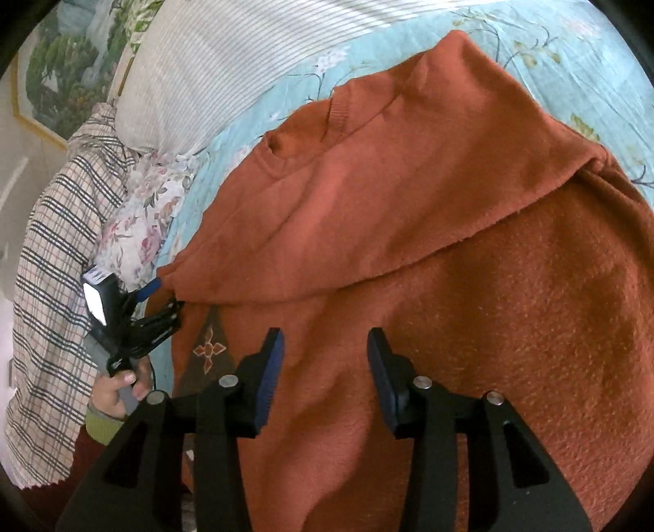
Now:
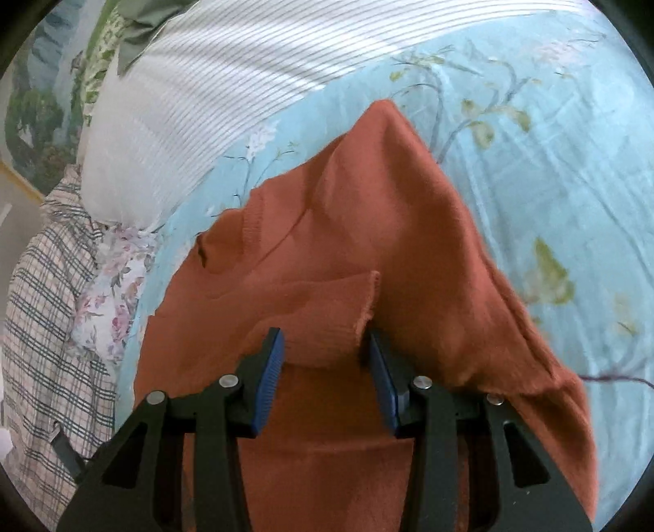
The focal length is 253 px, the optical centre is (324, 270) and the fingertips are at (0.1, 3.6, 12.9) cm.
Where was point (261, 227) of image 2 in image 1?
[349, 110]
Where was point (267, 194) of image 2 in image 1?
[355, 87]
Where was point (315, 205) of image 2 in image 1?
[406, 91]
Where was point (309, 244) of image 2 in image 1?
[401, 118]
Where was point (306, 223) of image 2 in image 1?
[397, 104]
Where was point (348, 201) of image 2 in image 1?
[440, 86]
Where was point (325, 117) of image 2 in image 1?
[397, 45]
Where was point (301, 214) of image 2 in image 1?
[392, 98]
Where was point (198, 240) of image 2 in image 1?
[268, 135]
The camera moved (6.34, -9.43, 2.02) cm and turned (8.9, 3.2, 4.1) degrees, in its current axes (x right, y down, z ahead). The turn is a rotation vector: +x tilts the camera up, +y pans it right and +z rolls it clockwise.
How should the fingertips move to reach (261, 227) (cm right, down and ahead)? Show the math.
Match in image 1: (349, 110)
Lens distortion: too large to triangulate
Estimated depth ≈ 23.1 cm
Right of the camera ≈ -6.0 cm
Down from the camera ≈ -4.0 cm
From the fingertips = (right, down, depth) − fingertips = (-6.0, -4.0, 23.1) − (0.1, 3.6, 12.9) = (-6.1, -7.6, 10.2) cm
If I closed now, would that point be between the fingertips? no
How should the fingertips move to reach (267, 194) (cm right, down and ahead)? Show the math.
Match in image 1: (355, 87)
Lens distortion: too large to triangulate
Estimated depth ≈ 23.5 cm
Right of the camera ≈ -5.5 cm
Down from the camera ≈ -7.4 cm
From the fingertips = (right, down, depth) − fingertips = (-5.5, -7.4, 23.5) − (0.1, 3.6, 12.9) = (-5.6, -11.0, 10.6) cm
If I closed now, would that point be between the fingertips? no
